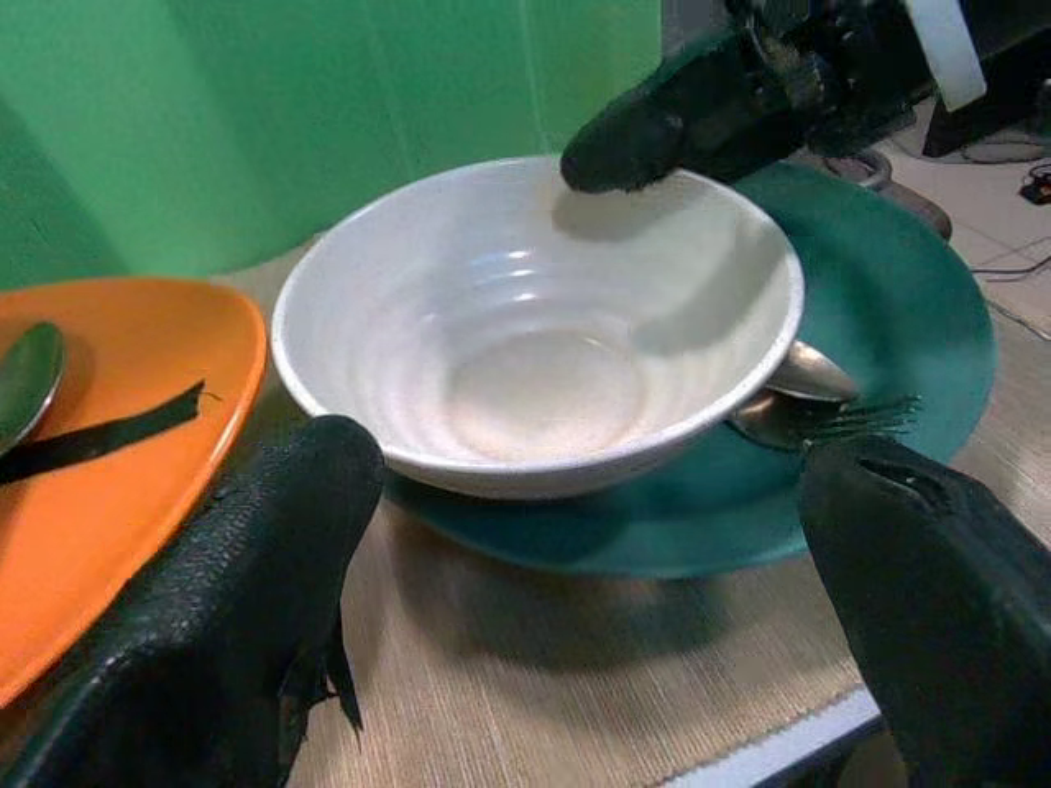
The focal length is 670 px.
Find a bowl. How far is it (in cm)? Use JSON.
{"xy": [531, 337], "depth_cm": 25.4}
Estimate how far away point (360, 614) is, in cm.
20.4
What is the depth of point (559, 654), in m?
0.183
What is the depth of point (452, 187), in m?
0.245
